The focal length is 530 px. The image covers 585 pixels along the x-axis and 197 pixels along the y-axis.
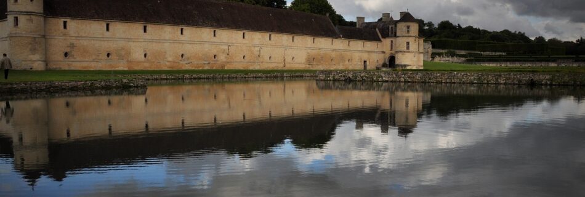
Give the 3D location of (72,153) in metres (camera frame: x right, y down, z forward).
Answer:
(-3.86, 0.97, 9.34)

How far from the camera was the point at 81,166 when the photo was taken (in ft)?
27.5

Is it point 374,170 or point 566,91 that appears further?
point 566,91

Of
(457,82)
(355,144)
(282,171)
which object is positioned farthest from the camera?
(457,82)

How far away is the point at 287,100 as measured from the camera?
811 inches

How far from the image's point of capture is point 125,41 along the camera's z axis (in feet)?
136

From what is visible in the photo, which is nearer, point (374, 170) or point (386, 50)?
point (374, 170)

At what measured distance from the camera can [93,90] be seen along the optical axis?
24625 mm

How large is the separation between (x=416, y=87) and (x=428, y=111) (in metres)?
14.2

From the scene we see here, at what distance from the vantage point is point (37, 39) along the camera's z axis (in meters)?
35.7

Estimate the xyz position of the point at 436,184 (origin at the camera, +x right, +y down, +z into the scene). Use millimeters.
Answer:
(2046, 1226, 7559)

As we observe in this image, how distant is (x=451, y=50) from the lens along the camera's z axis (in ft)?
258

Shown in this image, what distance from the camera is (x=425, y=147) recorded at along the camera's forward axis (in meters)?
10.3

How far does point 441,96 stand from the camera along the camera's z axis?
76.8ft

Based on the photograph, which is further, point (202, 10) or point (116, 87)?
point (202, 10)

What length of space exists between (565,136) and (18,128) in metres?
12.3

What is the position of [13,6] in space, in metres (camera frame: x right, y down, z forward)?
(-18.14, -5.98, 34.66)

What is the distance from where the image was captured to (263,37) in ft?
169

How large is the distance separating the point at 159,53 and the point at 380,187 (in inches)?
1502

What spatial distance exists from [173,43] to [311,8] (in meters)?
30.7

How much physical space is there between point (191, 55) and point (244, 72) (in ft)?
20.0

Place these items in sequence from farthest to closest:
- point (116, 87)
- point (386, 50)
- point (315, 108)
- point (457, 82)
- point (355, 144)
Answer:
1. point (386, 50)
2. point (457, 82)
3. point (116, 87)
4. point (315, 108)
5. point (355, 144)

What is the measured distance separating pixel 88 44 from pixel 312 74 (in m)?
18.5
